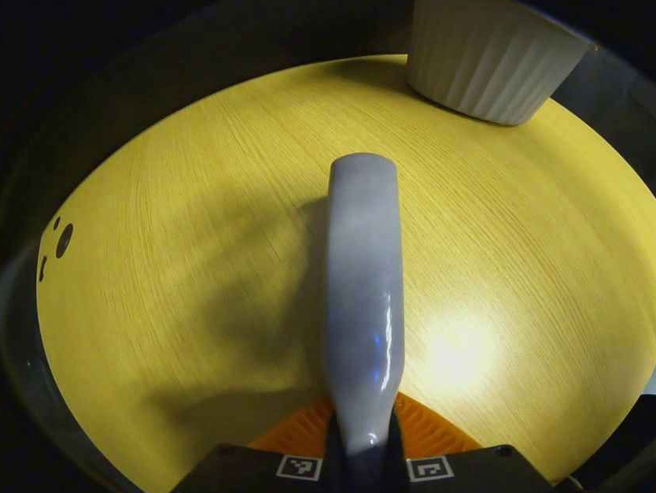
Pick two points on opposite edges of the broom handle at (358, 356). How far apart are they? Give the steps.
Real span ~ 3.5 cm
Endpoints: (325, 356), (403, 356)
Span in pixels = 403 - 325 = 78 px
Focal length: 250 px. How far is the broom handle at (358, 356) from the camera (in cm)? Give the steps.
Depth = focal length * real span / span in pixels = 250 * 3.5 / 78 = 11.2 cm
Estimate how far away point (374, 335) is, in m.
0.104
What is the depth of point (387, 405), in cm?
9.9
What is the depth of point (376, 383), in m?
0.099
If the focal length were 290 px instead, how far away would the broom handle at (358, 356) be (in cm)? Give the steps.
Depth = focal length * real span / span in pixels = 290 * 3.5 / 78 = 13.0 cm
